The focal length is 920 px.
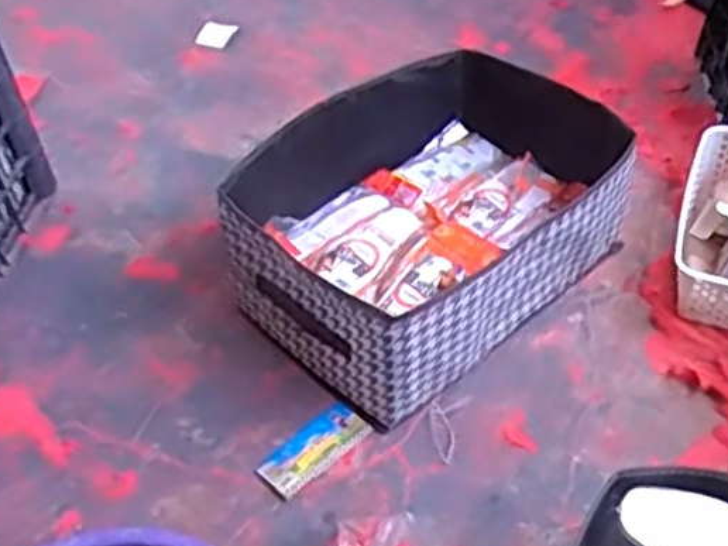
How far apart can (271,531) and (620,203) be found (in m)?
0.55

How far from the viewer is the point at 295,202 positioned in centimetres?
117.5

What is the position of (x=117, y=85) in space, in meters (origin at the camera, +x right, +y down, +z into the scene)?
(-0.382, -0.294, 1.515)

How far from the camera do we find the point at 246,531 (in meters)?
0.96

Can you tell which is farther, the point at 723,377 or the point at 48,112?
the point at 48,112

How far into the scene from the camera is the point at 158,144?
138.1 cm

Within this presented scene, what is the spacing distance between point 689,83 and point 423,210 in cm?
55.7

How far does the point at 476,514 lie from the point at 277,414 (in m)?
0.26

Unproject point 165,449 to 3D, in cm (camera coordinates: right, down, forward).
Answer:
(-21.5, 19.4, 104.0)

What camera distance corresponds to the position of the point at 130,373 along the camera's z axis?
44.27 inches

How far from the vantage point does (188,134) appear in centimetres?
138.2

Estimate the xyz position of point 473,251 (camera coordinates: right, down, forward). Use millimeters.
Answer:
(131, -25, 1088)

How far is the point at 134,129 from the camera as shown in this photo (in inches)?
56.67

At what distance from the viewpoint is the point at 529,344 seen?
1.09m

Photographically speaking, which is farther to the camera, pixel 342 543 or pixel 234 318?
pixel 234 318

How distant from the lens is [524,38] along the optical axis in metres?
1.57

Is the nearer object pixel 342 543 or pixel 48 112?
pixel 342 543

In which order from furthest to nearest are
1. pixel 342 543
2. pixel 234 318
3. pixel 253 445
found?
1. pixel 234 318
2. pixel 253 445
3. pixel 342 543

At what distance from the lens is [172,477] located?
101.2 cm

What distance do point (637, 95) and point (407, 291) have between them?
2.013 feet

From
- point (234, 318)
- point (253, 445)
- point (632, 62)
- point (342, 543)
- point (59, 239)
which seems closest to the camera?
point (342, 543)

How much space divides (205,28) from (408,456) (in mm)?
920

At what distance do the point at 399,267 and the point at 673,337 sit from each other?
13.38 inches
